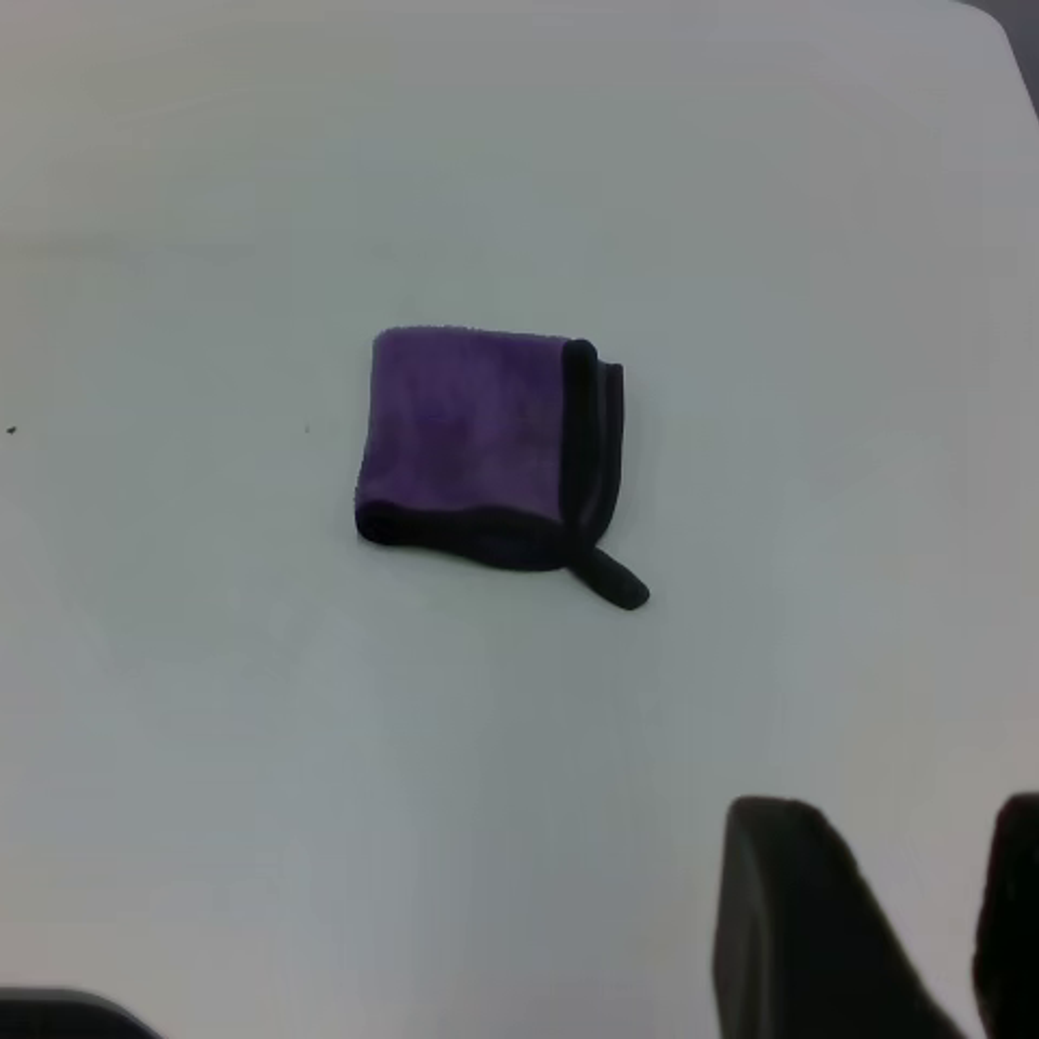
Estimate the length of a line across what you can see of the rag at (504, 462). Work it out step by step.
Real size: about 11.2 cm
Opposite edges: (365, 446), (621, 476)
Size in pixels = sqrt((621 - 365)^2 + (476 - 446)^2) = 258 px
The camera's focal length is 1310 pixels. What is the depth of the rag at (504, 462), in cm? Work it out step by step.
Distance = focal length * real size / size in pixels = 1310 * 11.2 / 258 = 56.9 cm
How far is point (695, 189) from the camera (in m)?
0.680
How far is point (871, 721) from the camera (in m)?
0.519
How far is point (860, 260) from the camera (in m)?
0.653
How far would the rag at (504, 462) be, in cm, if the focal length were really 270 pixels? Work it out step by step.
Distance = focal length * real size / size in pixels = 270 * 11.2 / 258 = 11.7 cm
